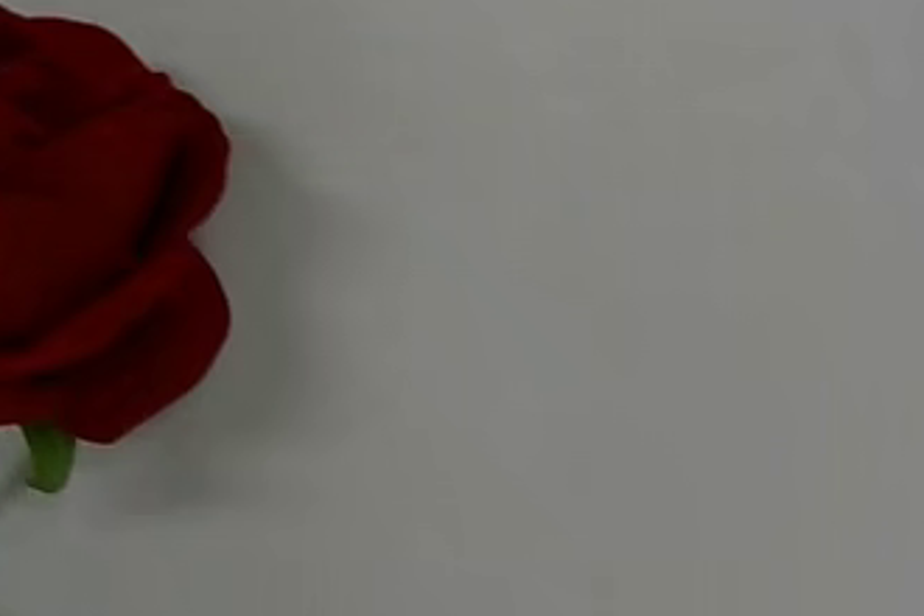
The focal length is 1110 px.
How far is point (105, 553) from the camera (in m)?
0.260
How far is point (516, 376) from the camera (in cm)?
24.3
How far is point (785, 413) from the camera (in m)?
0.237
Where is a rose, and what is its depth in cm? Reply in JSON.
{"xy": [26, 222], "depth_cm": 19.0}
